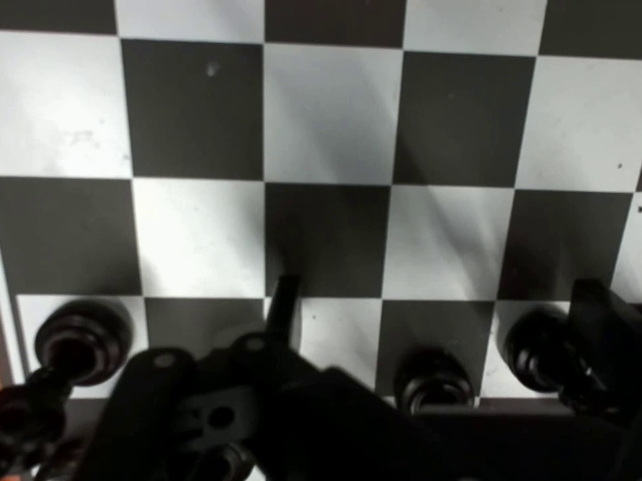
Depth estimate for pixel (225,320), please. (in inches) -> 6.8 inches.
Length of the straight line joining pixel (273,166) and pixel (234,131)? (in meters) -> 0.016 meters.
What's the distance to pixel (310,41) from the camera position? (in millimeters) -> 141 millimeters.
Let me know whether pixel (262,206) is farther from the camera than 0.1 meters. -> Yes.
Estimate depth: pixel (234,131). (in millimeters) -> 150 millimeters.
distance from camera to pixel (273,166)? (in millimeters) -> 154 millimeters.
